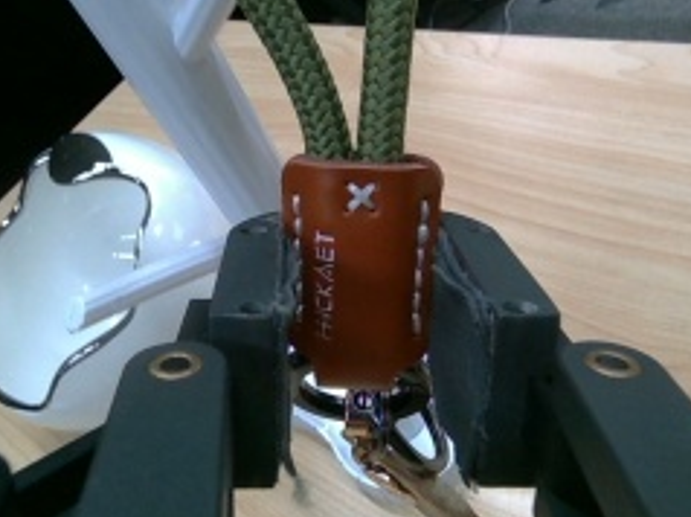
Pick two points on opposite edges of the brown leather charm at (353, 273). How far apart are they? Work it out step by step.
Actual size ≈ 1.8 cm
Endpoints: (300, 273), (431, 273)
Size in pixels = 431 - 300 = 131 px
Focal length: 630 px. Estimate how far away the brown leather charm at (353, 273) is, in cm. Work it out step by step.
Depth = focal length × actual size / size in pixels = 630 × 1.8 / 131 = 8.7 cm
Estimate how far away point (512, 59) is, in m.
0.377
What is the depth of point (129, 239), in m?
0.327
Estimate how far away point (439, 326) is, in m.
0.088
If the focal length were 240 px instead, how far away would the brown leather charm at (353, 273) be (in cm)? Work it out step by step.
Depth = focal length × actual size / size in pixels = 240 × 1.8 / 131 = 3.3 cm
